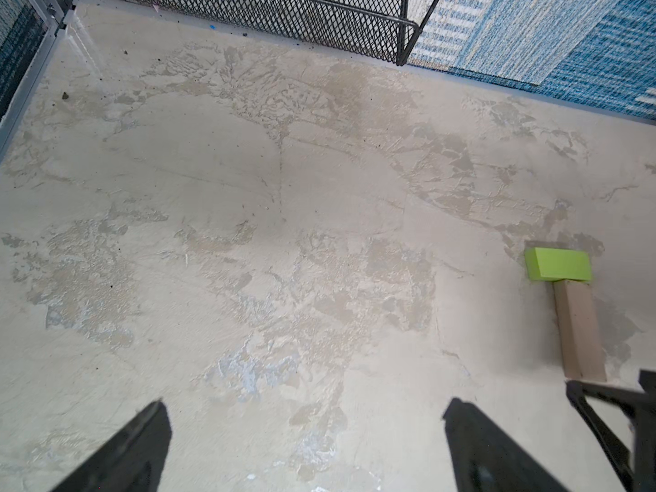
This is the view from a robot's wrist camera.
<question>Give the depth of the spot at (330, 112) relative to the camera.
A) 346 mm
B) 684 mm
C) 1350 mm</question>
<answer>A</answer>
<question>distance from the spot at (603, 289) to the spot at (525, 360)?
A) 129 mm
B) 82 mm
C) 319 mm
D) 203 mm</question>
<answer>A</answer>
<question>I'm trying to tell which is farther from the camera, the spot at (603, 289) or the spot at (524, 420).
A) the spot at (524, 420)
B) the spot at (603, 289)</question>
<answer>B</answer>
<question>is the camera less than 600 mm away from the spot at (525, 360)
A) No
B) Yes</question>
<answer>B</answer>
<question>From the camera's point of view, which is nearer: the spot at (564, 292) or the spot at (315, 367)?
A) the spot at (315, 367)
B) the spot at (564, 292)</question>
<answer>A</answer>
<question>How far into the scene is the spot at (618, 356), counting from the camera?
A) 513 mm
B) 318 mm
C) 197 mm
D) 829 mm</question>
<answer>B</answer>
